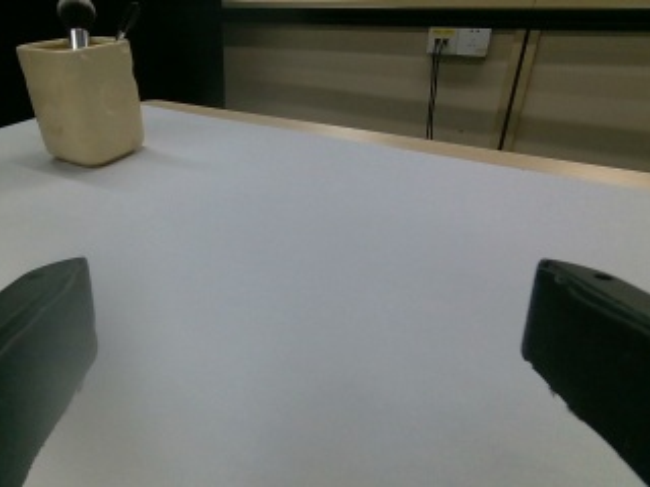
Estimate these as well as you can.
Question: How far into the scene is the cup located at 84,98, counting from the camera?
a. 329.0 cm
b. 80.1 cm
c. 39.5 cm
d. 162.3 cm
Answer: c.

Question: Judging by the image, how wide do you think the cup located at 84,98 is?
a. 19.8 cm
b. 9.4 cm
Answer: b.

